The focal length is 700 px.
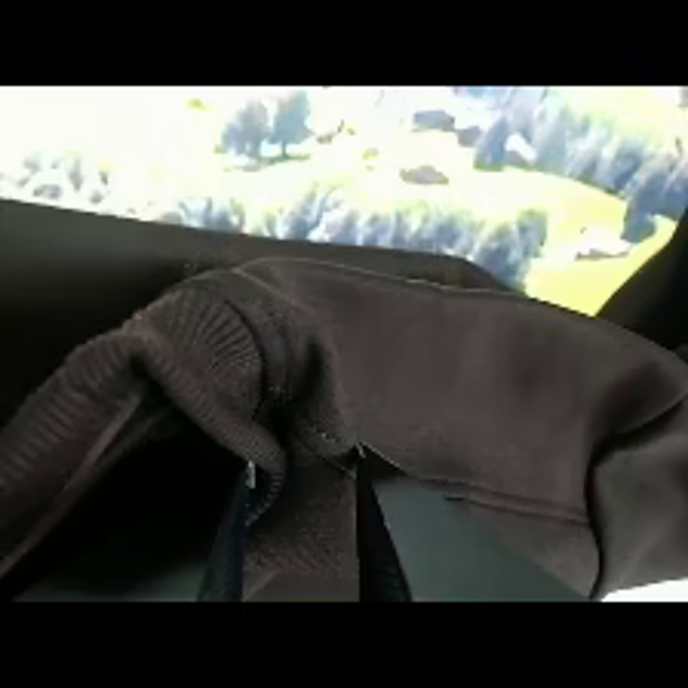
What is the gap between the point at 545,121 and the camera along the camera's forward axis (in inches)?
9.11

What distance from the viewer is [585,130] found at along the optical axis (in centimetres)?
23.7
